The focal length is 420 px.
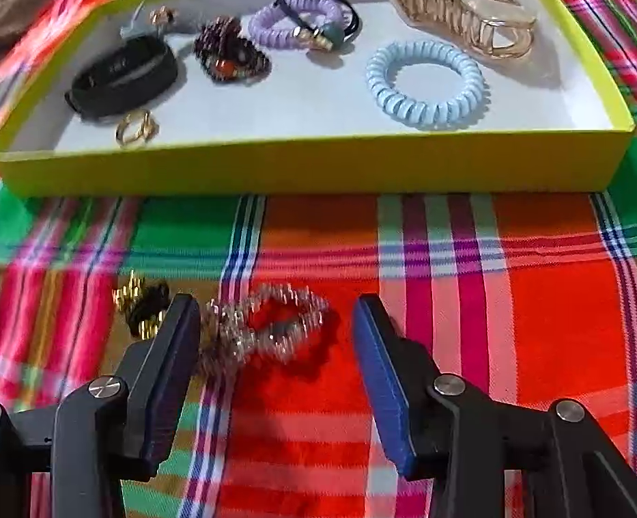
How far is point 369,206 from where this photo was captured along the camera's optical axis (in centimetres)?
14.9

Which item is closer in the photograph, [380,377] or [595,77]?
[380,377]

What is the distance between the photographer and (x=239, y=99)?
184 mm

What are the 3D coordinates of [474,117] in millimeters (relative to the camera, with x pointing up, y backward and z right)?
(56, -160, 66)

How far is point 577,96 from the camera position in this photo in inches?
5.79

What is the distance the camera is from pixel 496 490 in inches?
2.22

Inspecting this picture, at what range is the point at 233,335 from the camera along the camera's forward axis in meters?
0.13

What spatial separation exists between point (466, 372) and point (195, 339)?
7.8 centimetres

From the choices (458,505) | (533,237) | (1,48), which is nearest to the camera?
(458,505)

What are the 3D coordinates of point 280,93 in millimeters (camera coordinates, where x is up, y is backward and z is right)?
(75, -182, -17)

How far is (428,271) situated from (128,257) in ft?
0.36

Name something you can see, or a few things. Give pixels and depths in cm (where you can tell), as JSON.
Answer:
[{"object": "purple hair tie", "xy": [283, 22]}, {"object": "yellow-green tray", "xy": [310, 169], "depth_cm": 13.8}, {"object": "blue coil tie", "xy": [427, 77]}, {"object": "silver crystal bracelet", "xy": [270, 333]}]

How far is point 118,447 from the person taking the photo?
0.217 feet

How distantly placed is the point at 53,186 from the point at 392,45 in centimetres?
17.2

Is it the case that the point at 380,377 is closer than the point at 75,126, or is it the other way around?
the point at 380,377

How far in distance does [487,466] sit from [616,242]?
0.11m

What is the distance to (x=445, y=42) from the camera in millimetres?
186

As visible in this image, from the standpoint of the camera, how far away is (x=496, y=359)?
11.8cm
